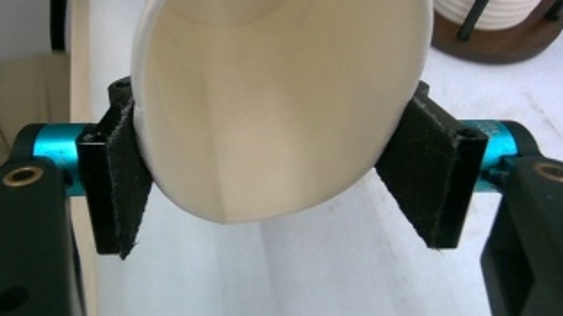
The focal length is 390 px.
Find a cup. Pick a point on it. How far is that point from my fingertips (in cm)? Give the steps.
Where the fingertips would meet: at (263, 143), depth ≈ 11.2 cm
Cup: at (275, 68), depth ≈ 12.3 cm
Forward = object depth - fingertip depth = 12.3 - 11.2 = 1.1 cm
Right of the fingertips ≈ 0.5 cm
Down from the fingertips ≈ -2.3 cm
Total distance = √(forward² + right² + down²) = √(1.1² + 0.5² + (-2.3)²) = 2.6 cm
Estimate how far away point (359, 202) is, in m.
0.200
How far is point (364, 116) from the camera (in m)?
0.098
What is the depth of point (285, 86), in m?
0.118
